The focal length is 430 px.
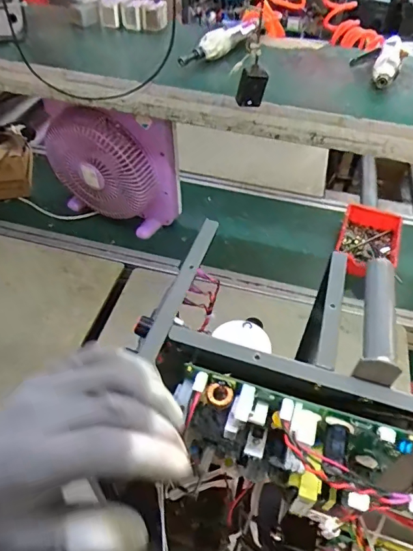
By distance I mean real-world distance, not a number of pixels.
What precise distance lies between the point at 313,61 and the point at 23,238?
0.787 meters

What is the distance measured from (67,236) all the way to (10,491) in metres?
0.947

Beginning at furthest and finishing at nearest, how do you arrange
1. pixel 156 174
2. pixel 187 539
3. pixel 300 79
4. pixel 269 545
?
pixel 156 174, pixel 300 79, pixel 187 539, pixel 269 545

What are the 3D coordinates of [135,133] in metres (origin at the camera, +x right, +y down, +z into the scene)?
(-0.148, -0.294, 0.884)

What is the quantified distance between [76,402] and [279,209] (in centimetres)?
103.0

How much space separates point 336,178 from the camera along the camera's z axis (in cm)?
181.1

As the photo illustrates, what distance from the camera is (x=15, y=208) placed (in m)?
1.142

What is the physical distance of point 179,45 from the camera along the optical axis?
1.295m

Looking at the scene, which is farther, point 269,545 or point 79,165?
point 79,165

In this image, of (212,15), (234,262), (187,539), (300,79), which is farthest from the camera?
(212,15)

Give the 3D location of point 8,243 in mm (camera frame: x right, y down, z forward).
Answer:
(-501, -80, 1078)

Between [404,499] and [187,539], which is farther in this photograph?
[187,539]

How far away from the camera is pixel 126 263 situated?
40.02 inches

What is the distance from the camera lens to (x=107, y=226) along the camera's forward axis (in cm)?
106.9

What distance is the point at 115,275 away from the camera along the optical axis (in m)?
0.988

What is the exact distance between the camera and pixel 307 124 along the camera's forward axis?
685 millimetres

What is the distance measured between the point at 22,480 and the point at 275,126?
640 mm

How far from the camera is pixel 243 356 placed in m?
0.341

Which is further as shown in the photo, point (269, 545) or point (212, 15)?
point (212, 15)

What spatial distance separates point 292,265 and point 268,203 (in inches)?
8.65

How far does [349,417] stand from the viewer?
0.333 m

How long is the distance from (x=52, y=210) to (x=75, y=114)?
0.355 meters

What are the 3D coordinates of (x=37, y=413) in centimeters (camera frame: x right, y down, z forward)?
(-8.3, 6.8, 21.0)
